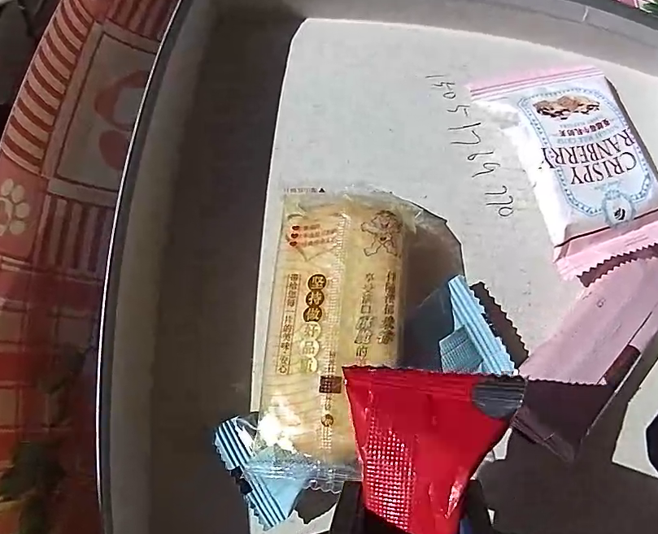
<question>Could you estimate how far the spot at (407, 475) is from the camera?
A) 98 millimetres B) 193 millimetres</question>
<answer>A</answer>
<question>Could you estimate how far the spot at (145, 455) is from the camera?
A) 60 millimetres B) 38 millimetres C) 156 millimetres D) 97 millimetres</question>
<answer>C</answer>
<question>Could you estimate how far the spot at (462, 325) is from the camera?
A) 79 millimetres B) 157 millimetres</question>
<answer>B</answer>
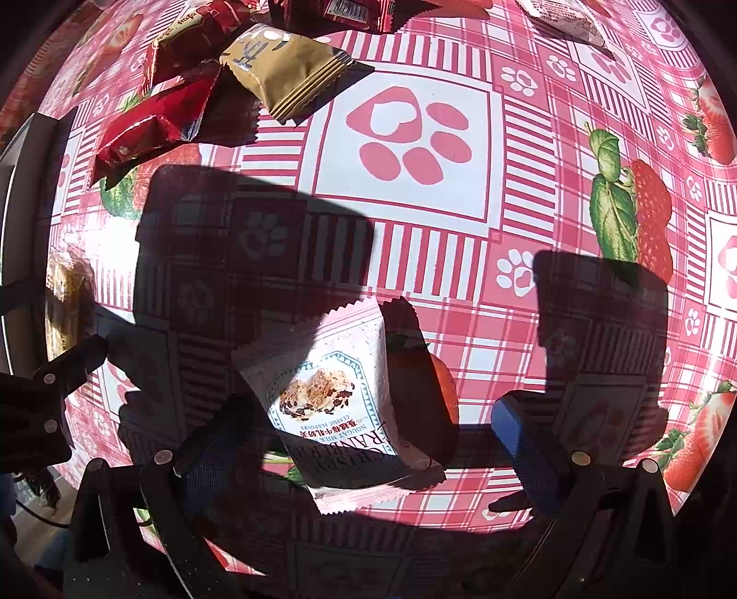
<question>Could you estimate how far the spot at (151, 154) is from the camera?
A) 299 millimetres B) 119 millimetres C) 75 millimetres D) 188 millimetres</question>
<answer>B</answer>
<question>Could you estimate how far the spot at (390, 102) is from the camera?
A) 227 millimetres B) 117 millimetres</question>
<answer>B</answer>
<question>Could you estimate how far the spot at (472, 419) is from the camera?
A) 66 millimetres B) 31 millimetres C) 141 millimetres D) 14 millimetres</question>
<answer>C</answer>
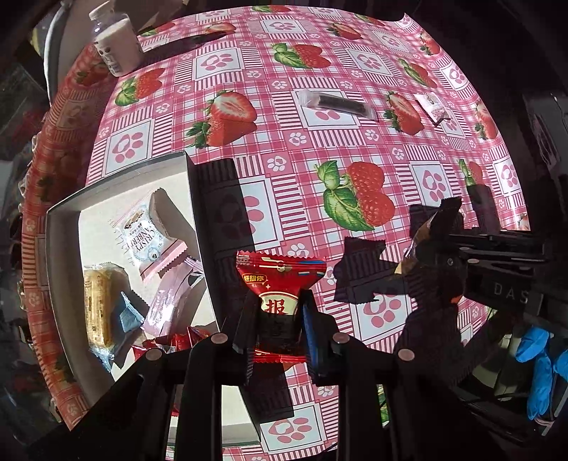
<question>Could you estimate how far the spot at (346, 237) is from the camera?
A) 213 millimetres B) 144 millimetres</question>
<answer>A</answer>
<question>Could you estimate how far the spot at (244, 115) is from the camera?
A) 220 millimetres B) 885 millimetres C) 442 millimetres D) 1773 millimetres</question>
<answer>A</answer>
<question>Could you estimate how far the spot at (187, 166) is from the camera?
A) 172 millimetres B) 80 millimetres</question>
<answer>A</answer>
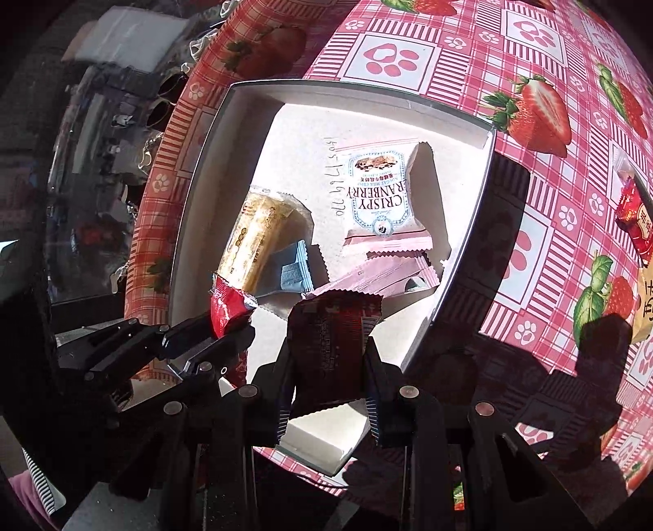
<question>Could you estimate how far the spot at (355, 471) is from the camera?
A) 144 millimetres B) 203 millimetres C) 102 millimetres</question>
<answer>B</answer>
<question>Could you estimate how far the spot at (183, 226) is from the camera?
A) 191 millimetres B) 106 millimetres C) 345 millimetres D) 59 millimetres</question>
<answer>A</answer>
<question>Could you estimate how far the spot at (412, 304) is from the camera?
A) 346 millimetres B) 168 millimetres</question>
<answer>B</answer>
